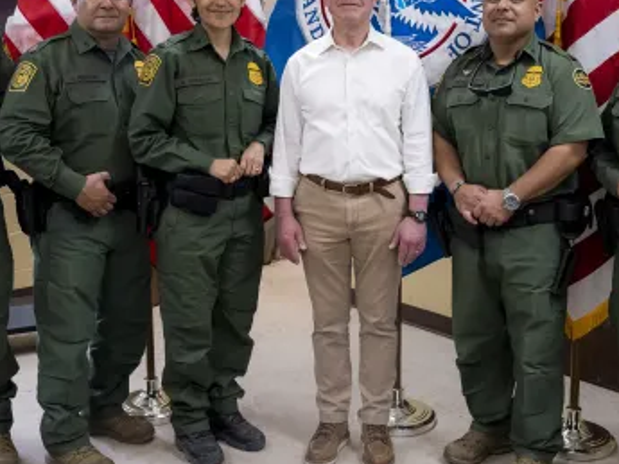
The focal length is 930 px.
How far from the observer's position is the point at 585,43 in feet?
9.66

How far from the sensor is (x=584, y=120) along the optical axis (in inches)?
106

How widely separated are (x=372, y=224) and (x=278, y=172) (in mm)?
354

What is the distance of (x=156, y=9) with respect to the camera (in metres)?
3.58

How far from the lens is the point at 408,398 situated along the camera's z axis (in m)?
3.75

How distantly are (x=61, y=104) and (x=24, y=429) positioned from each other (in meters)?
1.26

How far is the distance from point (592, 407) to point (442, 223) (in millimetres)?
1165

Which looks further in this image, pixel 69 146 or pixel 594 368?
pixel 594 368

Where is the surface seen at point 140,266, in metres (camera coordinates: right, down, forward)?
(-0.57, 0.11, 3.22)

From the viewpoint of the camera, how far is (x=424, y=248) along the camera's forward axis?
119 inches

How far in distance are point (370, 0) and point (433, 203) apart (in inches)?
27.9

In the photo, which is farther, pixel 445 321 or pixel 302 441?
pixel 445 321

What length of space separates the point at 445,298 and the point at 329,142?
6.23 ft

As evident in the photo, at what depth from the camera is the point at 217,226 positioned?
3.05 meters

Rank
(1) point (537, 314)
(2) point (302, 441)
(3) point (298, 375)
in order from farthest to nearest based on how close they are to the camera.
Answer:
(3) point (298, 375), (2) point (302, 441), (1) point (537, 314)

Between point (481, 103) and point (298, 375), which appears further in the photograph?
point (298, 375)

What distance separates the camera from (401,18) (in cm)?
326

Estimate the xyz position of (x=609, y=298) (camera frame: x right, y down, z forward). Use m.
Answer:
(0.95, 0.21, 2.90)

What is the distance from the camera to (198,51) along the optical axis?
3018 mm

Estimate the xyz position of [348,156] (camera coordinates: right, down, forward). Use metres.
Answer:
(0.13, -0.24, 2.92)

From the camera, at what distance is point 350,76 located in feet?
9.55

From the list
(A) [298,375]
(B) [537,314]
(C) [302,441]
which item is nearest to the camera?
(B) [537,314]

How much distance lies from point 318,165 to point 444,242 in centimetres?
50
